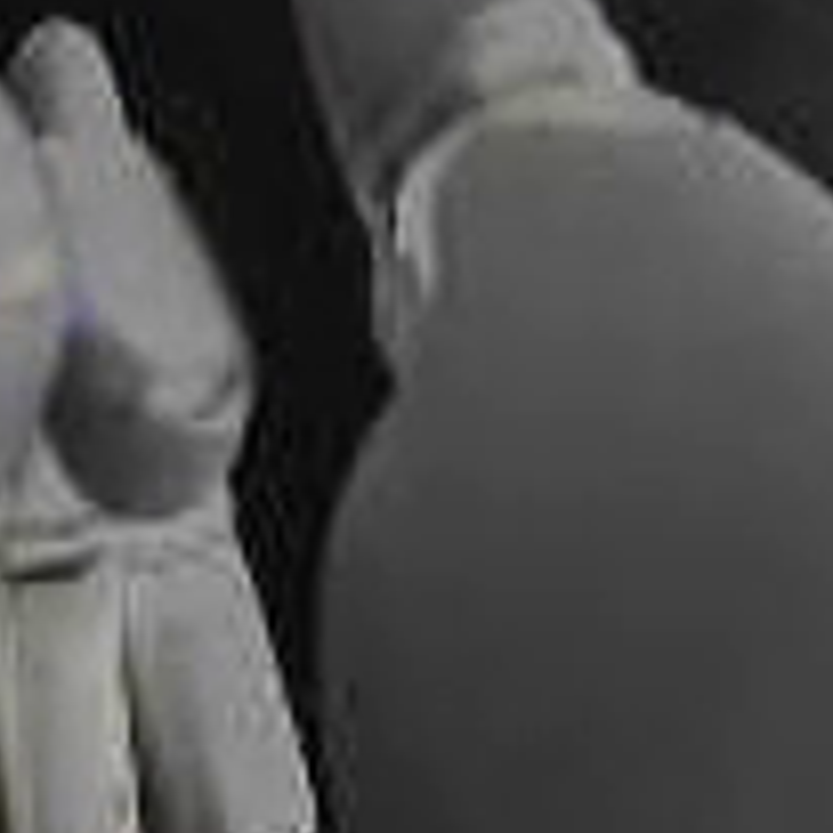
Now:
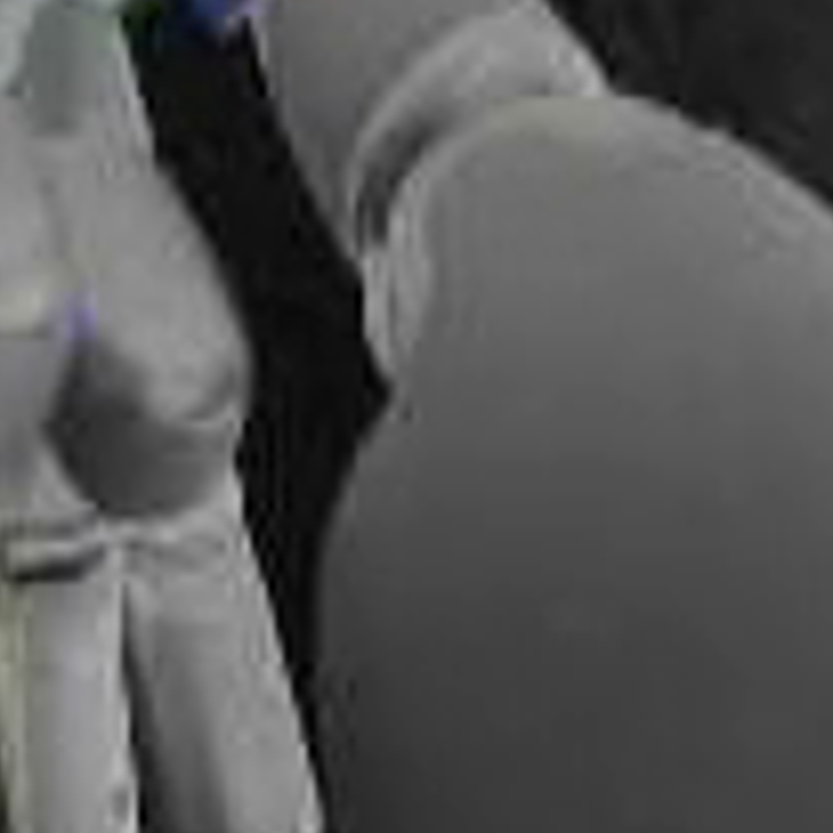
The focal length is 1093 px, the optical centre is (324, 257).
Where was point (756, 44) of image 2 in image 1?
[744, 6]
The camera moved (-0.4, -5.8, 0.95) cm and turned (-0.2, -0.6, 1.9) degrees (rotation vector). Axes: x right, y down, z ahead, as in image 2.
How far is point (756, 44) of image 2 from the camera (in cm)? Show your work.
Match in image 1: (744, 6)
Lens distortion: too large to triangulate
Depth: about 120.7 cm
